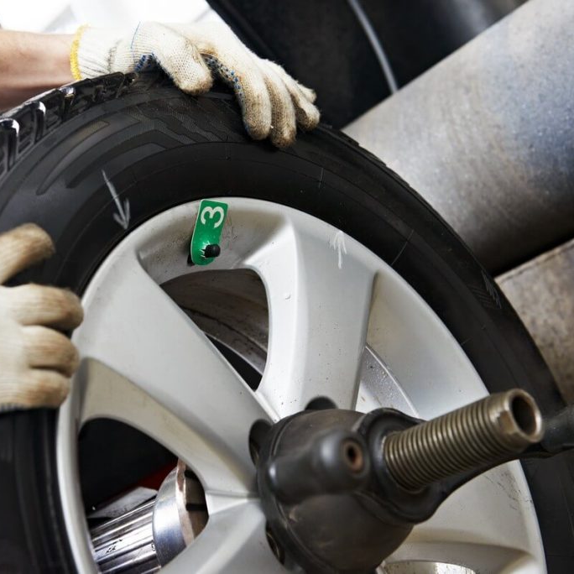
Sanity check: how long is the green tag really? Roughly is fine. Say it as you would aloud.
two inches

Could you work out the distance between the metal shaft @ (464, 439) and the yellow glove cuff @ (76, 52)? Roughly is fine. Say it as you would aloud.
twenty-two inches

0.94 inches of clearance, enough for the metal shaft @ (464, 439)? Yes or no?
no

Let me know the depth of the yellow glove cuff @ (76, 52). Roughly is fine. Say it as you would aloud.
forty-four inches

